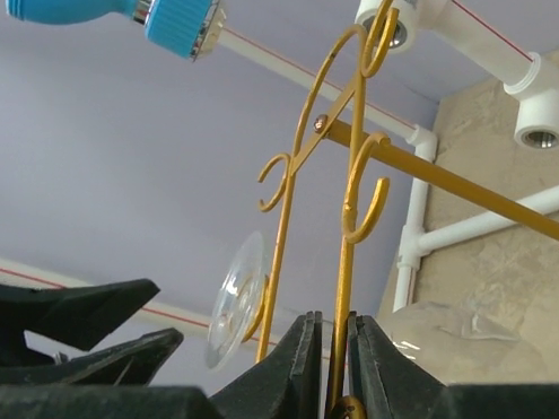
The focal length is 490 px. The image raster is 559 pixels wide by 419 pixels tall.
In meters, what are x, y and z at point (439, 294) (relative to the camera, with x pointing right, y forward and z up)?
(0.215, 0.635, -0.114)

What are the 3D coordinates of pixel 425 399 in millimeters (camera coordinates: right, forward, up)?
(24, 76, -31)

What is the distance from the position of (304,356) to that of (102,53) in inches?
27.30

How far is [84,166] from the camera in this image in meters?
0.69

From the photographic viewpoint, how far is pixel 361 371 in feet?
0.31

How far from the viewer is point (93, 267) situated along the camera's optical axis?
689 mm

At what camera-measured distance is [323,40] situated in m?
0.79

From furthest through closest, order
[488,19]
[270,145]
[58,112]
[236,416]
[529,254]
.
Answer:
[270,145] > [58,112] > [488,19] > [529,254] > [236,416]

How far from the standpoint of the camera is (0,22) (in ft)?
2.22

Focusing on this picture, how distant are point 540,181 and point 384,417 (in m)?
0.55

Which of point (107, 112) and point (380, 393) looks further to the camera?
point (107, 112)

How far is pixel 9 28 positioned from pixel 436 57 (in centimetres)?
58.0

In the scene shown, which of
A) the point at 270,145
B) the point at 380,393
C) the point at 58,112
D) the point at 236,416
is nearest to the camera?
the point at 236,416

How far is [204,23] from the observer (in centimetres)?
23.4

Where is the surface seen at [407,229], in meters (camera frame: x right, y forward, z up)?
(0.192, 0.717, -0.030)

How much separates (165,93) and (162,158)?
0.307 feet

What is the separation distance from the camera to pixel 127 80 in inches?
28.07

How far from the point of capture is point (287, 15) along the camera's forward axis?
30.42 inches

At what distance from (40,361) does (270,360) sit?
1.017 ft

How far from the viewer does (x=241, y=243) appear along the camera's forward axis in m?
0.75

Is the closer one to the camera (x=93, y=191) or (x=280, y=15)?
(x=93, y=191)

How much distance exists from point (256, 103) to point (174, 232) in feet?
0.75

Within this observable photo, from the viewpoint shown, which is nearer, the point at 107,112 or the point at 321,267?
the point at 107,112
